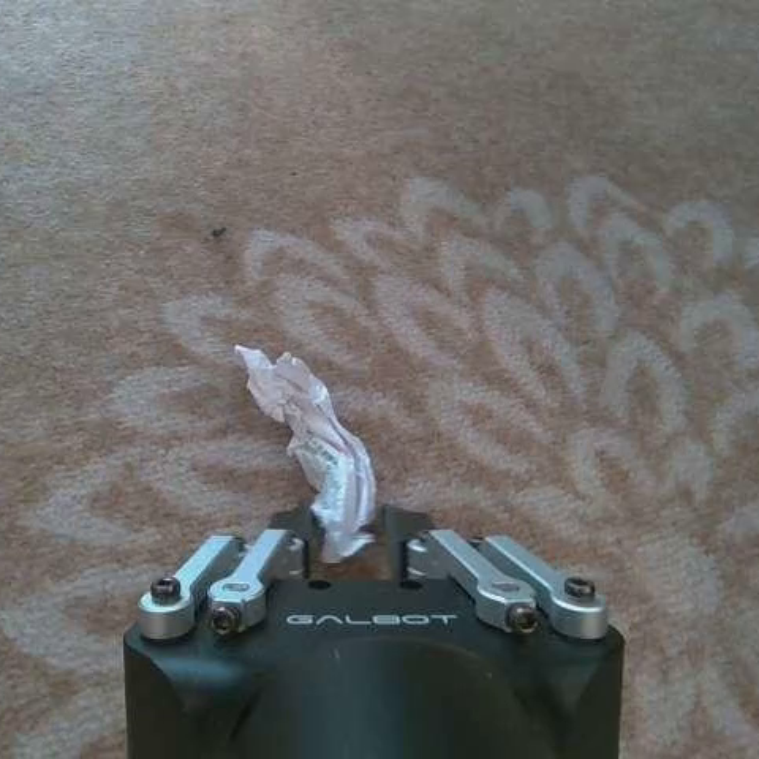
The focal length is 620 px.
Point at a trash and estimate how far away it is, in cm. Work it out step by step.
Position in the image: (302, 416)
Opposite edges: (279, 358), (365, 545)
Size in pixels = √((365 - 279)² + (545 - 358)²) = 206 px
Physical size ≈ 8.0 cm
Distance = focal length × physical size / size in pixels = 620 × 8.0 / 206 = 24.1 cm
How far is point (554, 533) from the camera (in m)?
0.228
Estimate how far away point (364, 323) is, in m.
0.283
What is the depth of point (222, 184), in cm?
33.5
